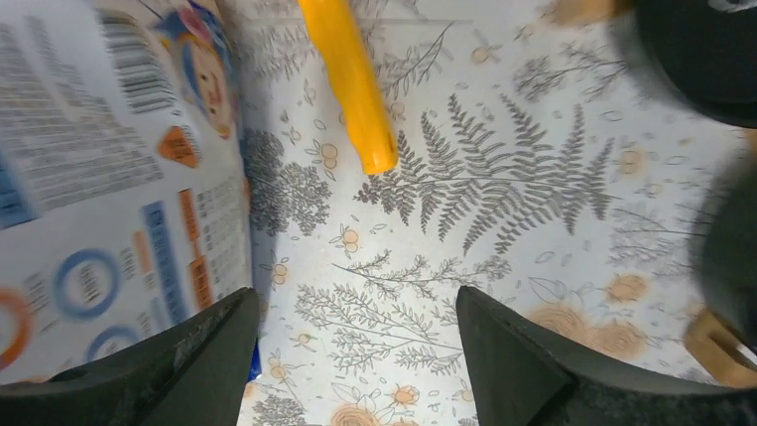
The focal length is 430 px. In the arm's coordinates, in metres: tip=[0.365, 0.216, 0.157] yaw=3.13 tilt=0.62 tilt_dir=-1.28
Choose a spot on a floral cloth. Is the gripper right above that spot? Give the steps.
Floral cloth: pixel (546, 198)
Where the gripper would land: (404, 209)
Offset right in the image ≈ 0.088 m
Offset up in the image ≈ 0.010 m
Image right, in the arm's axes = (cos(yaw), sin(yaw)) = (cos(3.13), sin(3.13)) = (-1.000, 0.012)
Image up, in the arm's axes = (-sin(yaw), cos(yaw)) = (-0.012, -1.000)
Move = offset right × image right + offset up × image up = 0.088 × (-1.000, 0.012) + 0.010 × (-0.012, -1.000) = (-0.088, -0.009) m
New position = tip + move = (0.365, 0.216) + (-0.088, -0.009) = (0.277, 0.207) m
Length of the move = √((-0.088)² + (-0.009)²) = 0.088 m
Lined up (within 0.02 m)? 0.088 ≥ 0.02, so no
